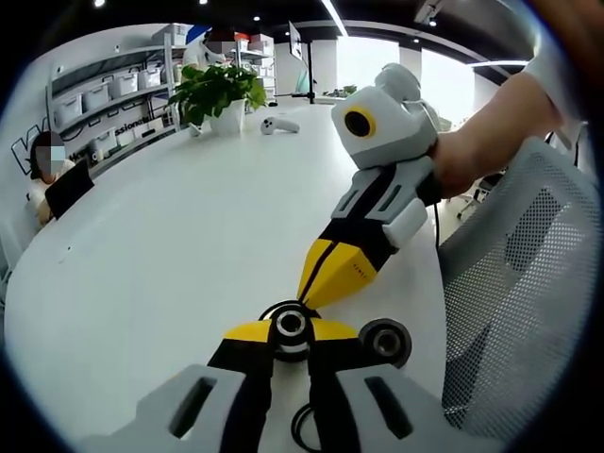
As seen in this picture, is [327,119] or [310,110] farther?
[310,110]

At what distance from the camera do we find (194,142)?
0.628 m

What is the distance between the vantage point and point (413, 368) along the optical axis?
0.105 m

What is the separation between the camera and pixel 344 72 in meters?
3.587

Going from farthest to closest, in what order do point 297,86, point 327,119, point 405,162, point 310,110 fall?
point 297,86 → point 310,110 → point 327,119 → point 405,162

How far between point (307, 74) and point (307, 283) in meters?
2.082

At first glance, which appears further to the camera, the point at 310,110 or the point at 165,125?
the point at 165,125

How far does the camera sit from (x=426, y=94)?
126.71 inches

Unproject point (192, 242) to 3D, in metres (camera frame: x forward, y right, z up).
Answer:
(0.216, -0.129, -0.014)

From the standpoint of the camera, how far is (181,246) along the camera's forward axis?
0.687 ft

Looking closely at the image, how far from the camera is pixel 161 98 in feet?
5.756

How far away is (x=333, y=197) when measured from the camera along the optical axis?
0.914ft

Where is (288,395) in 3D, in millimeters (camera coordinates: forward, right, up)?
(99, -8, -111)

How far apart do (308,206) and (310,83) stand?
1.865 m

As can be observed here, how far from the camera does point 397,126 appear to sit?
111 millimetres

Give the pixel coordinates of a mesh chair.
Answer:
(528, 284)

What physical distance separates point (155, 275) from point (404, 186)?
250 millimetres

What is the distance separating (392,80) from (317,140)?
0.439m
